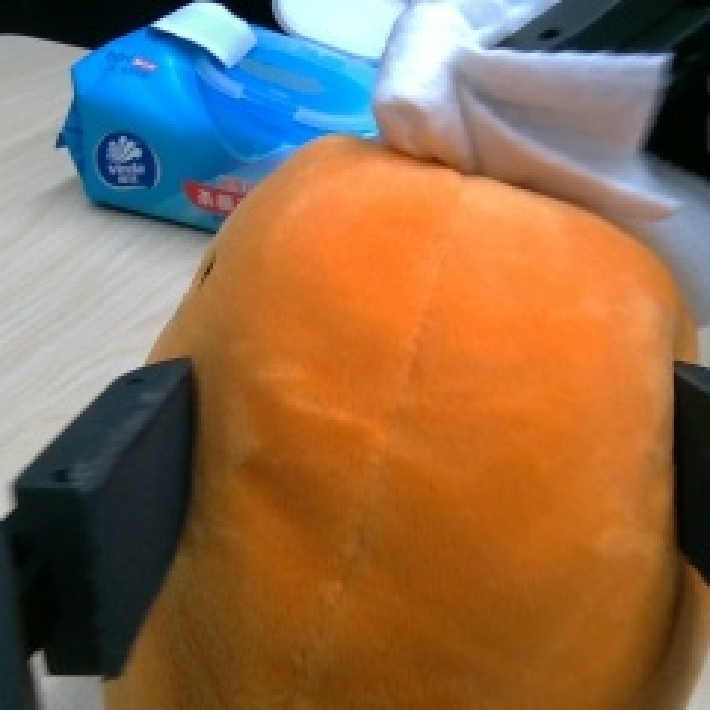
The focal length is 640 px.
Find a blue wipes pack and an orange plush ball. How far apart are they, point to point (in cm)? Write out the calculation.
Blue wipes pack: pixel (208, 93), depth ≈ 29.0 cm
Orange plush ball: pixel (430, 329), depth ≈ 7.7 cm
Offset across the image ≈ 14.0 cm
Depth offset = 29.0 - 7.7 = 21.3 cm
Distance = sqrt(offset across the image^2 + depth offset^2) = sqrt(14.0^2 + 21.3^2) = 25.5 cm
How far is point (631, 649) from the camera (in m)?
0.076
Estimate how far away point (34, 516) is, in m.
0.061
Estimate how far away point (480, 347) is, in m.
0.076
